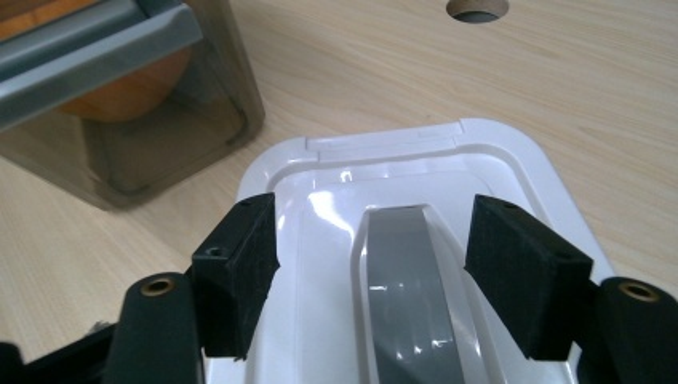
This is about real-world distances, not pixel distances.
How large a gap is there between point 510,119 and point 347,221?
0.405ft

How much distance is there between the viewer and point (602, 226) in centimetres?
17.1

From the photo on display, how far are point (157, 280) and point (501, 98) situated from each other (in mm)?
228

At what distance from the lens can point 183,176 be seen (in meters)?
0.226

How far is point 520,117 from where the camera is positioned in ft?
0.708

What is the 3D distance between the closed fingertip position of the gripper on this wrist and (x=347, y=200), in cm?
7.9

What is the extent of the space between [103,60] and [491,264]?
142 mm

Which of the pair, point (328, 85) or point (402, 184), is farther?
point (328, 85)

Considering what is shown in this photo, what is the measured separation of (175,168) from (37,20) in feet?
0.346

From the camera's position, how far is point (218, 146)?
223 mm

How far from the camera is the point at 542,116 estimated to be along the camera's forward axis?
21.4 cm

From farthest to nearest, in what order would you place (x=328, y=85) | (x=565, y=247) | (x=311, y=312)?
(x=328, y=85), (x=311, y=312), (x=565, y=247)

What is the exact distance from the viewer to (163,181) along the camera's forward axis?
8.66 inches

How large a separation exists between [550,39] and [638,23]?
0.061 meters

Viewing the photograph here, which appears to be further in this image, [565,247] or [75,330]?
[75,330]

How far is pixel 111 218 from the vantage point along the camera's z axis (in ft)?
0.724

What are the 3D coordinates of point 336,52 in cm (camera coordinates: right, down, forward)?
(-0.2, -11.3, 28.1)

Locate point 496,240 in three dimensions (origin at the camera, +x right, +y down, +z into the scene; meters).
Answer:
(0.040, 0.012, 0.087)

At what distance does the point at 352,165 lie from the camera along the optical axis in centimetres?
20.1

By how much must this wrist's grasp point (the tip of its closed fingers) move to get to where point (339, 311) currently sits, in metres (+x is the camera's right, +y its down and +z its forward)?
(-0.008, 0.050, 0.053)

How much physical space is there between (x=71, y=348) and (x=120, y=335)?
0.015 metres

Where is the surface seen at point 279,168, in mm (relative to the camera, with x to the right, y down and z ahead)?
(-34, -13, 198)

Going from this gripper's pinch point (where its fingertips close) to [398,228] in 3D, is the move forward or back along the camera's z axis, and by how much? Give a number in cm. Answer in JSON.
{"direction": "forward", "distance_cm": 3.7}

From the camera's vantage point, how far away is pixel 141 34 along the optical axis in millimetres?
122

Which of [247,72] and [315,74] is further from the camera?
[315,74]

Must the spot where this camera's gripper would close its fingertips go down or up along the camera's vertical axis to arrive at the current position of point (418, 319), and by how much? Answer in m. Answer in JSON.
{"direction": "down", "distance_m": 0.038}

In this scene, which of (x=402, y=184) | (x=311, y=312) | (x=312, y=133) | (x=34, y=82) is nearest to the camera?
(x=34, y=82)
